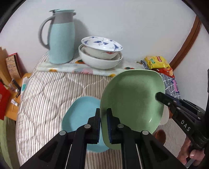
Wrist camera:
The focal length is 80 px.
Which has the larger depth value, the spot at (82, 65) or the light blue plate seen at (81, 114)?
the spot at (82, 65)
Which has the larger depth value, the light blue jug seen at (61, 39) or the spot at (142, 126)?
the light blue jug seen at (61, 39)
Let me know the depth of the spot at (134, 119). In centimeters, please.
15.1 centimeters
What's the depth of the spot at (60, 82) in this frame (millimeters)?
263 millimeters
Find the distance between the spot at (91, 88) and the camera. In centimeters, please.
28.4 centimeters
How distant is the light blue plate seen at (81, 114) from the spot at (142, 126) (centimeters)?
16.1 centimeters
